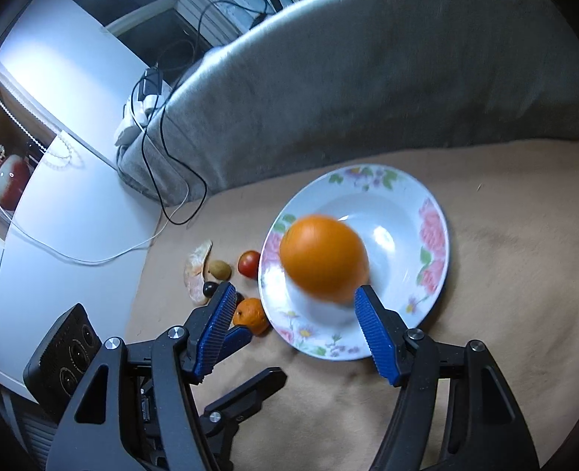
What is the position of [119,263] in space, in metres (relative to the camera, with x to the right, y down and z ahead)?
(-0.410, 0.072, 0.442)

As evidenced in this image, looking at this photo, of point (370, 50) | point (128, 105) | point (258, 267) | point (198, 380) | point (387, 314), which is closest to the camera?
point (198, 380)

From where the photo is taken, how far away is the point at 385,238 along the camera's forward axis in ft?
0.63

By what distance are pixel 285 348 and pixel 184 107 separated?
0.978ft

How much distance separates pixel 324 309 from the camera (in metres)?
0.20

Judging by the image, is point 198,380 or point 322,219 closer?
point 198,380

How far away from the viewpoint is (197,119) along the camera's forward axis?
9.89 inches

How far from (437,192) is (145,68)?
0.76 m

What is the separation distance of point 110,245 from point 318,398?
1.746 feet

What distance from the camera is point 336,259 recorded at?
0.534 feet

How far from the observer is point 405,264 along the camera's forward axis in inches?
6.57

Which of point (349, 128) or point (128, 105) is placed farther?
point (128, 105)

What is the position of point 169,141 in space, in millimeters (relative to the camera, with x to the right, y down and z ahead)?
(-189, -144, 304)

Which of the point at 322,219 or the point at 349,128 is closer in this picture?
the point at 322,219

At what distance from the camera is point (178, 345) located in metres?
0.07

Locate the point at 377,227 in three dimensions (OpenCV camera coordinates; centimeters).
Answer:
(8.1, -0.7, 20.1)

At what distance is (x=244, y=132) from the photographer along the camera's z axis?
0.26 meters

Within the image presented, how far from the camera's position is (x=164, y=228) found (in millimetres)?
511

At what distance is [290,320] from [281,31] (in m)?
0.25

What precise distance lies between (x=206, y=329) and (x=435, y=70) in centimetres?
23.5

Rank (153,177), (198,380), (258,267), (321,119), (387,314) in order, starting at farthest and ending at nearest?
(153,177) → (258,267) → (321,119) → (387,314) → (198,380)

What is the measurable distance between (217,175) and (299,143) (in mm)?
173

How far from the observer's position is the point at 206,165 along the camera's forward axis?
0.35m
